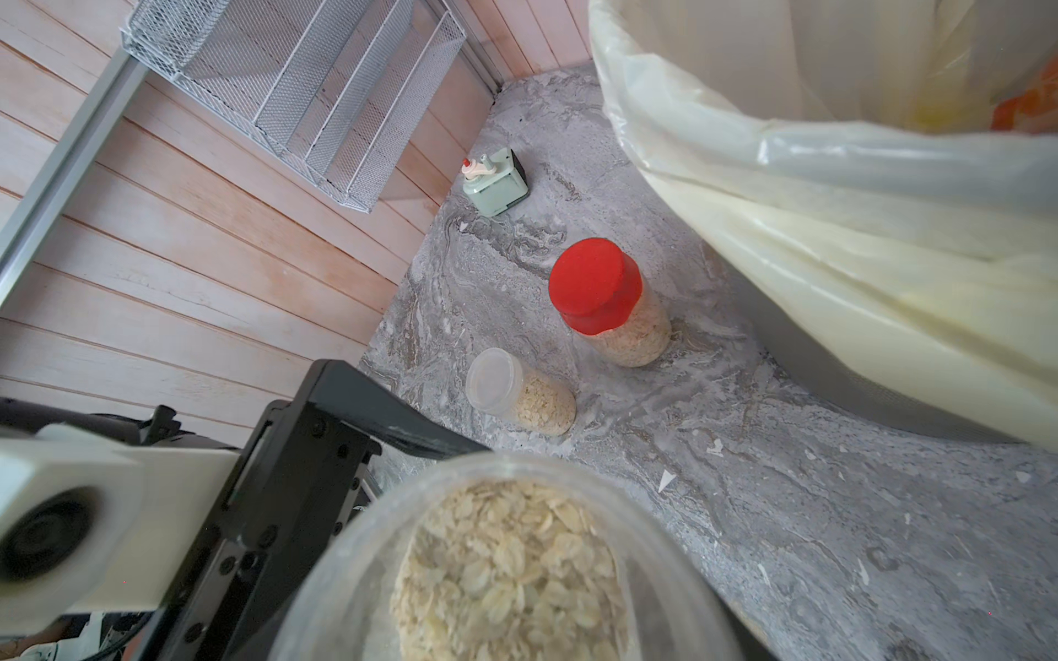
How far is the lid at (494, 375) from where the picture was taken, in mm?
I'd say 326 mm.
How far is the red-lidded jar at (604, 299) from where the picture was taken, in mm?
I'd say 272 mm.
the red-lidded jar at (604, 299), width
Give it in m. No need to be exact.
Close to 0.07 m.
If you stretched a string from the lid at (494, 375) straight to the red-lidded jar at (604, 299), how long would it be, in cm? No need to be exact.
I'd say 12 cm.
